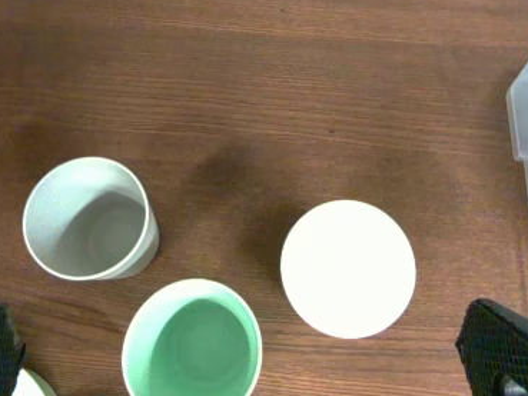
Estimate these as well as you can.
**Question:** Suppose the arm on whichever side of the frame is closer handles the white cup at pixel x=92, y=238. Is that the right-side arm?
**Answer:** no

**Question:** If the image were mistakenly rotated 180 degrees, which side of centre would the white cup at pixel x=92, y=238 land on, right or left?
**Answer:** right

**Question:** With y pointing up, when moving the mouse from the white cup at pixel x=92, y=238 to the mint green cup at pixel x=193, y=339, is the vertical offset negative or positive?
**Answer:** negative

